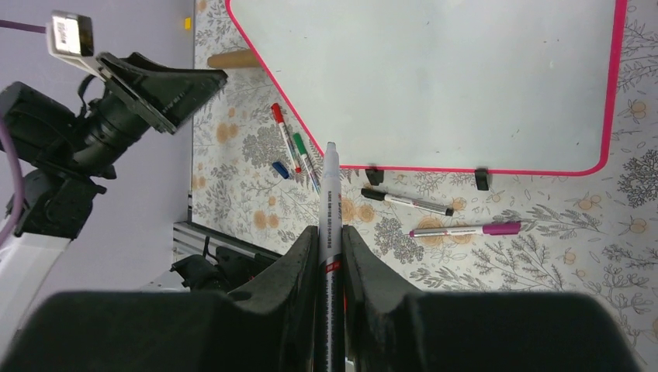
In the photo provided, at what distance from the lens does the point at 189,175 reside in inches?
34.78

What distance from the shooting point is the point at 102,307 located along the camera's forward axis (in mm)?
33

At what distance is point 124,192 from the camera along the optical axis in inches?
31.58

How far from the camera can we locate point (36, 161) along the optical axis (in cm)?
37.0

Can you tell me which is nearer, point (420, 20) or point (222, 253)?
point (420, 20)

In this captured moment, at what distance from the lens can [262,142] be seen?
0.666m

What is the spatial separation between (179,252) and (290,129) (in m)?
0.513

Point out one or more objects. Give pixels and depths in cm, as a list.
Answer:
- marker (329,203): 15.0 cm

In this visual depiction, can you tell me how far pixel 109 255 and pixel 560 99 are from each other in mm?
917

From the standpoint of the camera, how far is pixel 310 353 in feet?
0.329

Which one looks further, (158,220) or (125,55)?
(158,220)

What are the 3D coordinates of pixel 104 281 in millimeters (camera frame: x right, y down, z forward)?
(-542, 219, 790)

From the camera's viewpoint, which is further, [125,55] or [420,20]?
[125,55]

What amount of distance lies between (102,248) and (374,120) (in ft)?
2.391

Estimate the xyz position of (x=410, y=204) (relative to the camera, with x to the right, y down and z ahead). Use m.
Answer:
(0.111, 0.021, 0.476)

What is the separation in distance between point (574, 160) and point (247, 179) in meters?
0.560

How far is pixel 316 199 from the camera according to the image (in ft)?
1.944

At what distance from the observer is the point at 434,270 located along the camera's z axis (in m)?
0.469
